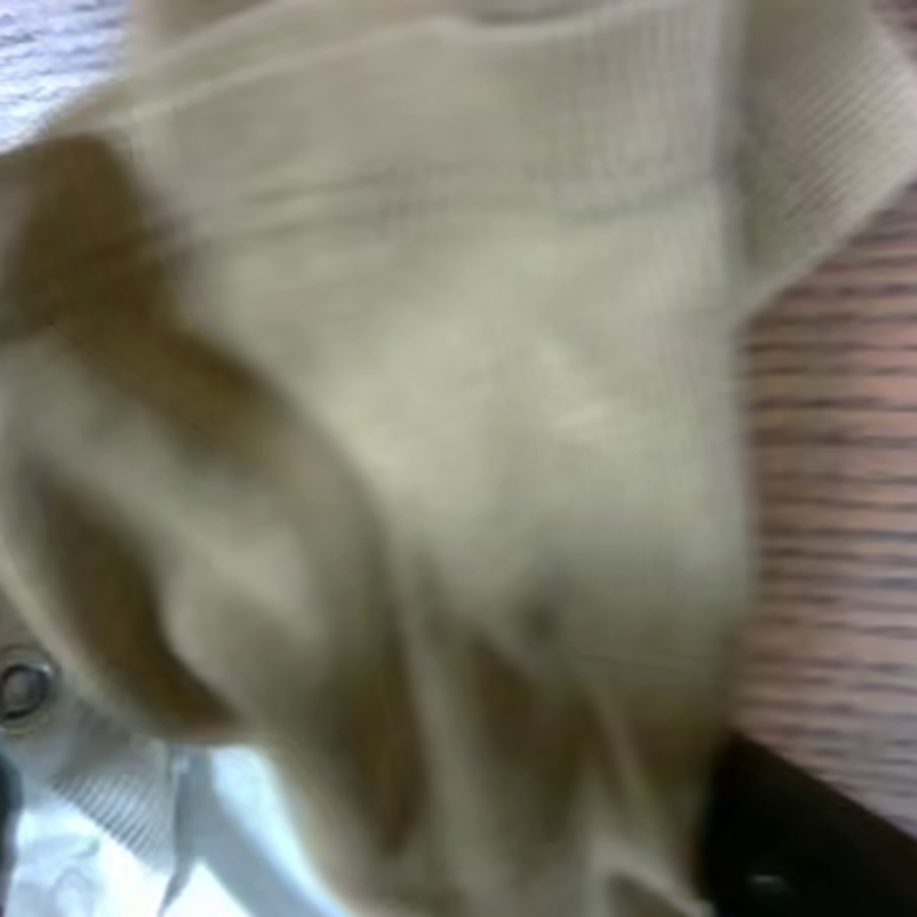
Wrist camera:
Right now, the garment seen at (x=291, y=334) is 0.050 meters from the gripper tips.
